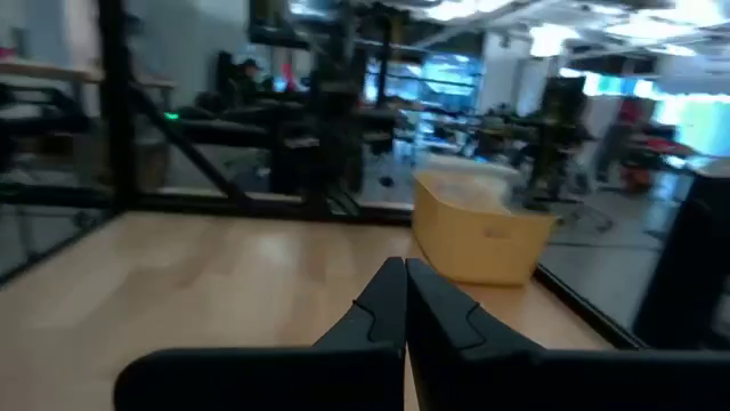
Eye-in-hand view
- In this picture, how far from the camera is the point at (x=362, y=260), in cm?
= 58.4
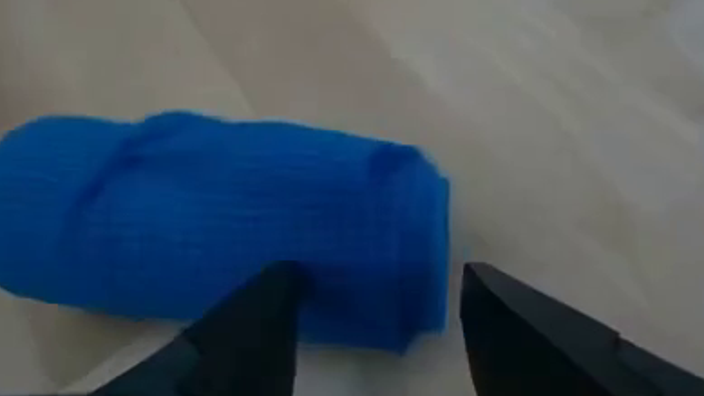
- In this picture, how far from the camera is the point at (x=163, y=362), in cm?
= 6.5
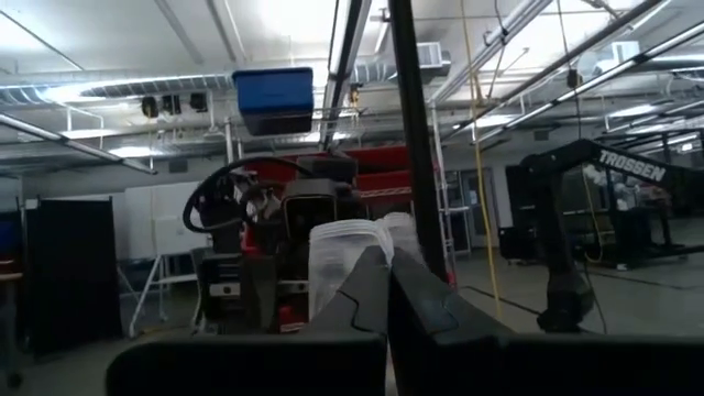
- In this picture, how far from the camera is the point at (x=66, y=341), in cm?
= 354.5
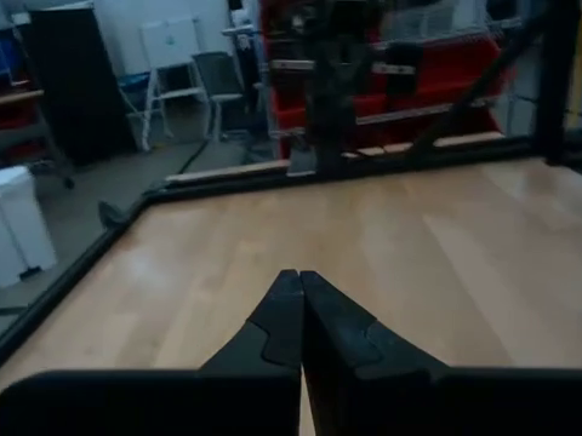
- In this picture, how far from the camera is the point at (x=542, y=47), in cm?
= 62.4
